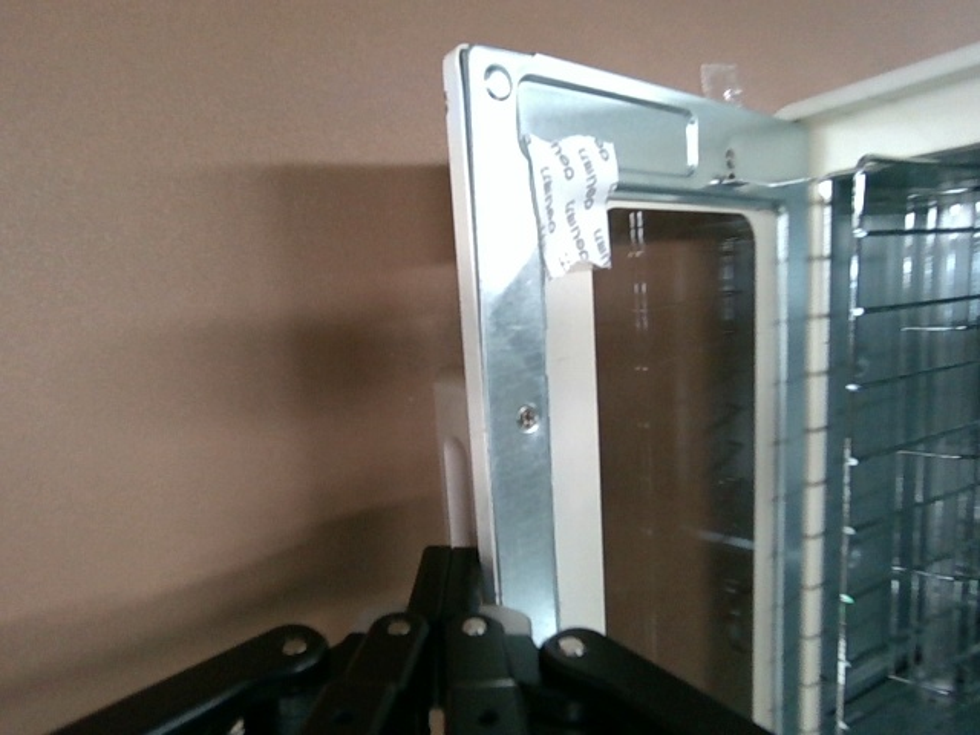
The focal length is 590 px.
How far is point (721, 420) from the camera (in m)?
0.27
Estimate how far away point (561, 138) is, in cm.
13.9
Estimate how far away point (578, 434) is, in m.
0.16
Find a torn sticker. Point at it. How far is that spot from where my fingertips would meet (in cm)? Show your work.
Where the fingertips would meet: pixel (459, 571), depth: about 15.5 cm
Torn sticker: pixel (573, 169), depth: about 13.9 cm
Forward = object depth - fingertip depth = 13.9 - 15.5 = -1.6 cm
Right of the fingertips: about 2.8 cm
Down from the fingertips: about -10.0 cm
Distance = sqrt(forward^2 + right^2 + down^2) = sqrt((-1.6)^2 + 2.8^2 + (-10.0)^2) = 10.5 cm
